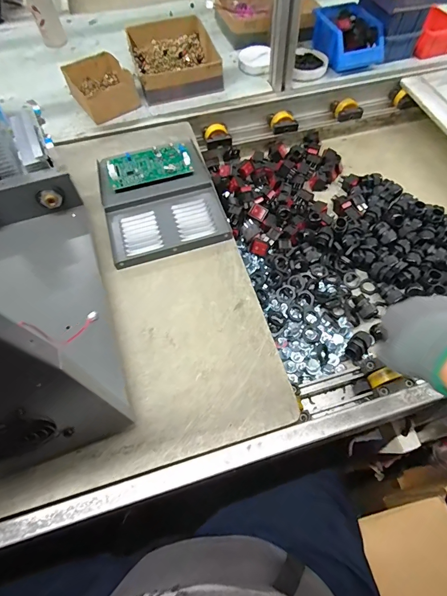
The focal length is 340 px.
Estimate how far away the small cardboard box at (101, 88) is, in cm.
68.4
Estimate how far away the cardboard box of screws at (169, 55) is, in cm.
72.4
